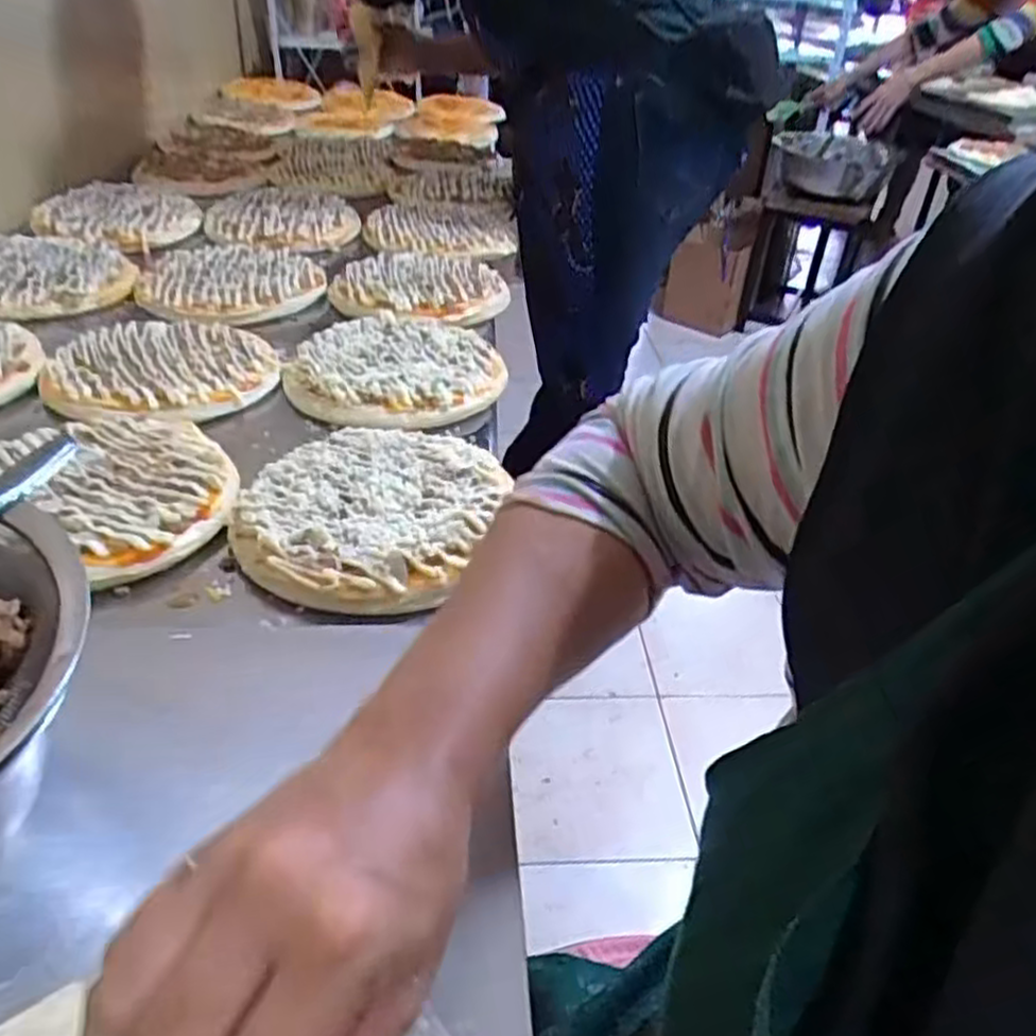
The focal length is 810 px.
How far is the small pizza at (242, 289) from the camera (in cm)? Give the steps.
Edge pixels: (140, 274), (325, 293)
Physical size: about 20.7 cm
Apparent size = sqrt((325 - 140)^2 + (293 - 274)^2) = 186 px
Depth = focal length * physical size / apparent size = 810 * 20.7 / 186 = 90.1 cm
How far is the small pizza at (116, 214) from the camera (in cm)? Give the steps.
Edge pixels: (39, 203), (197, 232)
Physical size: about 20.3 cm
Apparent size = sqrt((197 - 39)^2 + (232 - 203)^2) = 161 px
Depth = focal length * physical size / apparent size = 810 * 20.3 / 161 = 102.1 cm
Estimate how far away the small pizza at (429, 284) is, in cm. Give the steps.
Edge pixels: (329, 283), (510, 299)
Physical size: about 20.4 cm
Apparent size = sqrt((510 - 329)^2 + (299 - 283)^2) = 182 px
Depth = focal length * physical size / apparent size = 810 * 20.4 / 182 = 90.8 cm
